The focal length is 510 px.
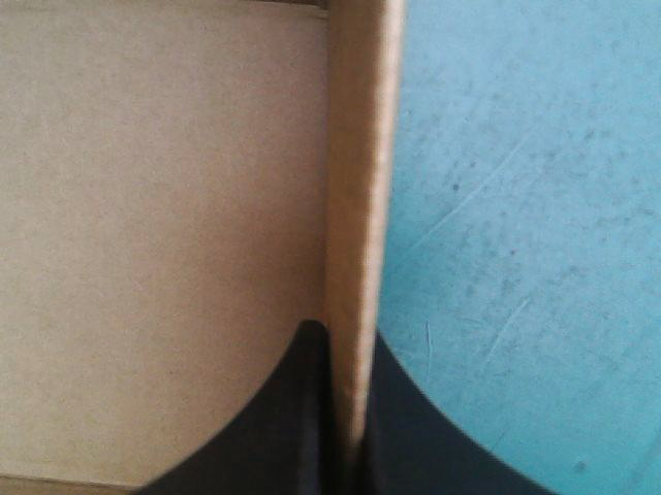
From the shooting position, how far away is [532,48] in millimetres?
171

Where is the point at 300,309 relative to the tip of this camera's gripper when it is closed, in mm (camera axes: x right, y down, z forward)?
(-11, -3, 52)

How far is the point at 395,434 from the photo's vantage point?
74 millimetres

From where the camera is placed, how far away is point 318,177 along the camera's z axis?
0.542 feet

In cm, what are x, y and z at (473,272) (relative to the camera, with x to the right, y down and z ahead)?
(5.1, 1.8, 18.2)

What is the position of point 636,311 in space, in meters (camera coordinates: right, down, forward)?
(0.109, 0.031, 0.183)

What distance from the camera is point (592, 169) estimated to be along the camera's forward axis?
176mm

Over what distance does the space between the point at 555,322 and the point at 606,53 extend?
0.308 feet

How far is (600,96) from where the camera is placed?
0.568 ft

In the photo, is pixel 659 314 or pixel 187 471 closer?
pixel 187 471

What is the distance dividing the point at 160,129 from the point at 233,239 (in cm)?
4.2

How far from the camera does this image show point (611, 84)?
0.17 metres

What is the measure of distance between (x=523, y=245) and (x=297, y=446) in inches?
5.27

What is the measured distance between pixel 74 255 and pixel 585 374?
18.4cm

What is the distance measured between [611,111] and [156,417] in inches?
7.49

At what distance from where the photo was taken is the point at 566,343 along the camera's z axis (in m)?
0.18

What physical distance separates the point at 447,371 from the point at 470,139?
0.08 meters

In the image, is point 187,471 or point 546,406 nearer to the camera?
point 187,471

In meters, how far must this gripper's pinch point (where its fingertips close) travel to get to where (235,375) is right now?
0.07

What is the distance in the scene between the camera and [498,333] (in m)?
0.18

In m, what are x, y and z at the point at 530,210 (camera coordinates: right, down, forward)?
(0.070, -0.004, 0.179)

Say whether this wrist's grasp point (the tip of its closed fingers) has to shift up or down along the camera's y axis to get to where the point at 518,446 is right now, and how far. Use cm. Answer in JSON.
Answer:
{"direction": "down", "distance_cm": 5.0}

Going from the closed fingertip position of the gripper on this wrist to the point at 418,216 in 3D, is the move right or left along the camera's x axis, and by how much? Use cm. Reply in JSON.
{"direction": "right", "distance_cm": 3.0}

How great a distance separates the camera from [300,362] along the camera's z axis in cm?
9.7

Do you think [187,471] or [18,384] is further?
[18,384]
